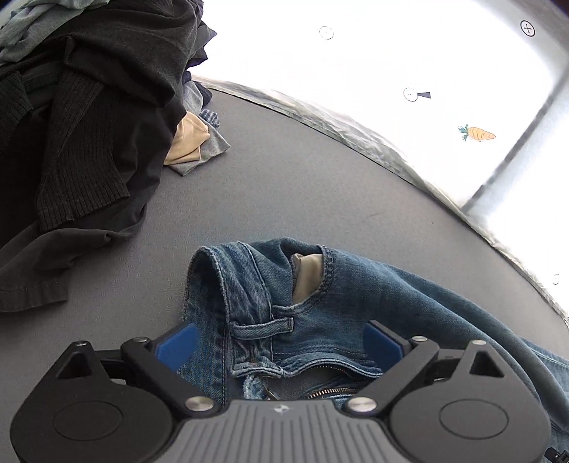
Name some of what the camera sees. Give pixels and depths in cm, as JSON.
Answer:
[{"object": "jeans", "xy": [354, 304], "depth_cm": 24.0}, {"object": "open zipper", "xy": [329, 391], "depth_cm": 20.5}, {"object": "grey bed", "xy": [299, 182], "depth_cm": 39.7}]

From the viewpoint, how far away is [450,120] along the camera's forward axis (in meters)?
0.413

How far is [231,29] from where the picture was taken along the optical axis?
1.559ft

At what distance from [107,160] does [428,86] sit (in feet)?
1.669

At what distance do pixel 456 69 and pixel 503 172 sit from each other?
21.2 centimetres

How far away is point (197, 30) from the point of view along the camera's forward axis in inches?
11.87

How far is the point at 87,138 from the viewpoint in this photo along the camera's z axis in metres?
0.216

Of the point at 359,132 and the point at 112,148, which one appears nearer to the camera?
the point at 112,148

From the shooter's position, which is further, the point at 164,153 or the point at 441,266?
the point at 441,266

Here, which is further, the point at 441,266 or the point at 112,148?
the point at 441,266

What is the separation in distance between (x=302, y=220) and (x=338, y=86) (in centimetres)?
32.3

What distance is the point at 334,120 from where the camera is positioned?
0.529 m

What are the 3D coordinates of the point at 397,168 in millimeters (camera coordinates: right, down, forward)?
(226, -131, 512)

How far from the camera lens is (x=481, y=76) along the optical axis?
323mm

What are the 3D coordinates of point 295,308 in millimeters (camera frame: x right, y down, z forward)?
(9, 66, 228)

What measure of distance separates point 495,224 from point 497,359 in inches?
21.96

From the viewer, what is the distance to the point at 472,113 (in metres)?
0.377

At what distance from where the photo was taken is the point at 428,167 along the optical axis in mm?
494
